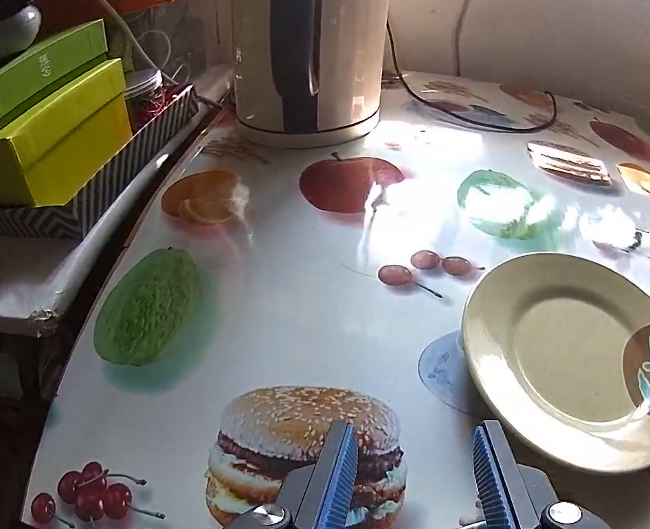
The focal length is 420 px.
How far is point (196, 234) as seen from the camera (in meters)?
0.294

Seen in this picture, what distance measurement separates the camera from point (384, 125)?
407 mm

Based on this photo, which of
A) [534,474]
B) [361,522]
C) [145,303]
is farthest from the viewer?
[145,303]

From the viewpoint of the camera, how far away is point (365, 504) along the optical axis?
163mm

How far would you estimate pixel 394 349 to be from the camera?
0.221m

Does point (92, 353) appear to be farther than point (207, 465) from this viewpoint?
Yes

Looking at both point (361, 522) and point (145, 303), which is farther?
point (145, 303)

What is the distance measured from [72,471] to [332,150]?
31.5 centimetres

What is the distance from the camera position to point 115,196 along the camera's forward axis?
345 mm

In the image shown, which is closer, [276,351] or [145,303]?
[276,351]

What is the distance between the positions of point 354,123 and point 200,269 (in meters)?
0.198

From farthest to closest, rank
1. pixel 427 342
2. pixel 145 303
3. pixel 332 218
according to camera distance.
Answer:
pixel 332 218, pixel 145 303, pixel 427 342

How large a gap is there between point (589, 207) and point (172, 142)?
416 mm

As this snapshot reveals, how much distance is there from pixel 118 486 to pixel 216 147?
30.3cm

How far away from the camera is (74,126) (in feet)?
1.032

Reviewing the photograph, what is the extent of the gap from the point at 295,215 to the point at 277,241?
29 millimetres

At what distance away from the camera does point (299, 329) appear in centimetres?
23.3

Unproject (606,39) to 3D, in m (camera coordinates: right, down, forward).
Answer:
(0.388, -0.360, 0.463)

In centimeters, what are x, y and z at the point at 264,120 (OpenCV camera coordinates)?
(-5.9, -13.0, 36.6)

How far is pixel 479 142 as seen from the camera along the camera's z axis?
0.387 metres

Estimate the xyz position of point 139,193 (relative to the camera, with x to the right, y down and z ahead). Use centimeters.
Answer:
(-17.8, -7.1, 37.2)

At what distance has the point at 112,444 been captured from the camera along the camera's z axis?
0.188m
